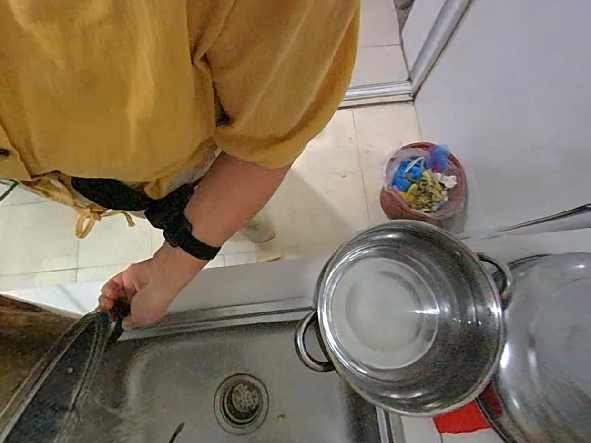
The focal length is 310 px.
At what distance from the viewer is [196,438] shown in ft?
2.124

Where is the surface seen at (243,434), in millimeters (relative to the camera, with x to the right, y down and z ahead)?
(-104, 426, 628)

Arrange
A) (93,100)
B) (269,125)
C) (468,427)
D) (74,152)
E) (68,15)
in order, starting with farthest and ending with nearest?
(468,427) → (269,125) → (74,152) → (93,100) → (68,15)

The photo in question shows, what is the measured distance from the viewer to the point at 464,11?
1.028 m

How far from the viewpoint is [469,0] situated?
3.292ft

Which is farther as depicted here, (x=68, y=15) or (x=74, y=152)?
(x=74, y=152)

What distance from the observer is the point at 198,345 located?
27.47 inches

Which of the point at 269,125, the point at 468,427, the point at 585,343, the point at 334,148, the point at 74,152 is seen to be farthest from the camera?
the point at 334,148

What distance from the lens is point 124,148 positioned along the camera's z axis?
0.223 metres

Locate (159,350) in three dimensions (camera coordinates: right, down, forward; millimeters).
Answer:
(-289, 275, 668)

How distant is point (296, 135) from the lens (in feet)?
0.966

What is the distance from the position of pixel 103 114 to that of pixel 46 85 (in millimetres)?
30

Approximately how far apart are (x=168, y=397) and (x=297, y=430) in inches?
10.86

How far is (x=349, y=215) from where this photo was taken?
1378 mm

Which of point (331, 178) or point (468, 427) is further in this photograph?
point (331, 178)

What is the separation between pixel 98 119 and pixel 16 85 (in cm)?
4.1

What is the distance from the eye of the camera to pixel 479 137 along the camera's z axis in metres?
1.097

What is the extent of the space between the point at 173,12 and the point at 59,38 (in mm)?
61

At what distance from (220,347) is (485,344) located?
1.736ft

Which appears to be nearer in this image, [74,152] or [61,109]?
[61,109]

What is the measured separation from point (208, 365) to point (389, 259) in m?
0.475

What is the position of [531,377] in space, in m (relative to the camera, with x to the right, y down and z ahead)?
(0.310, 0.204, 0.413)

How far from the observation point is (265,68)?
0.195 meters
